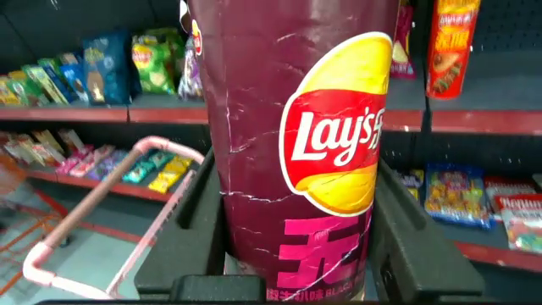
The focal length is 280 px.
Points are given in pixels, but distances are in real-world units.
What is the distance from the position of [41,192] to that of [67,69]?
1.601 meters

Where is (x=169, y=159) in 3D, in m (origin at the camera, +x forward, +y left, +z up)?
(1.281, 0.478, -0.019)

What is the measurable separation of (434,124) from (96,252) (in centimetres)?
190.0

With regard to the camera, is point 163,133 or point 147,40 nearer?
point 147,40

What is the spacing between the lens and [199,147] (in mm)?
1277

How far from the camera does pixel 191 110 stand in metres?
0.784

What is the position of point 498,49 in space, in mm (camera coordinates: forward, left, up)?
(687, -573, 268)

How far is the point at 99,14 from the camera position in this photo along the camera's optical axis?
1087 mm

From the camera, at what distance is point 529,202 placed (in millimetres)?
732

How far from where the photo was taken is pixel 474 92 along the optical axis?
54.4cm

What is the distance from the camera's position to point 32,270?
0.507 metres

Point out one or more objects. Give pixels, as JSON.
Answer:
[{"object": "maroon can", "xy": [253, 85]}]

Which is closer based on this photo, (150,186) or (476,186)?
(476,186)

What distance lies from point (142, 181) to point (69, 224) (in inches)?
26.76

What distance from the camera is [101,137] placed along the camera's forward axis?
150.6 cm

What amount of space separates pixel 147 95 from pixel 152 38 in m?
0.191

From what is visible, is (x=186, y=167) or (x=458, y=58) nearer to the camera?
(x=458, y=58)

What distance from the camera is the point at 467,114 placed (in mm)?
505
